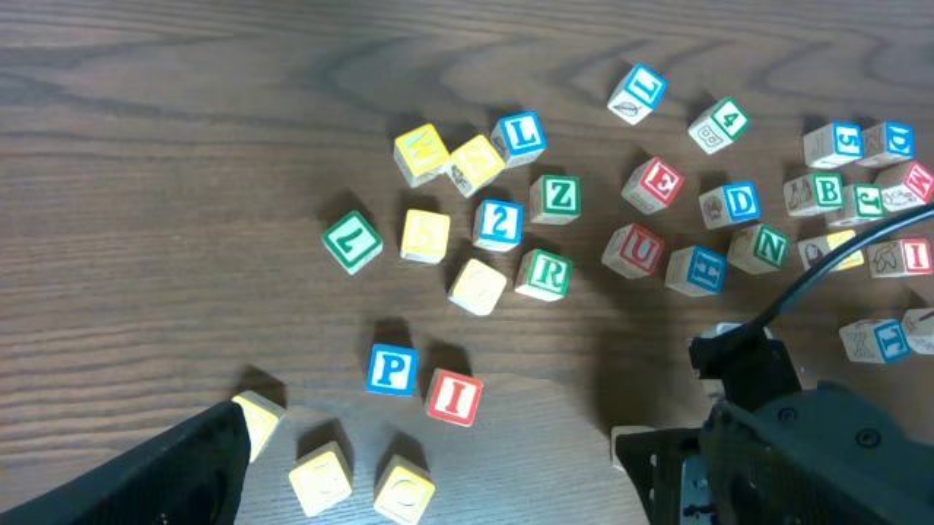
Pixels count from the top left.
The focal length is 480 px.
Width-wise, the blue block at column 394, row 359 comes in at 30 mm.
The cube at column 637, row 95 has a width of 35 mm.
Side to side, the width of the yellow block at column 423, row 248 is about 31 mm.
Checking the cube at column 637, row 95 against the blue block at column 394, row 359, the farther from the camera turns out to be the cube.
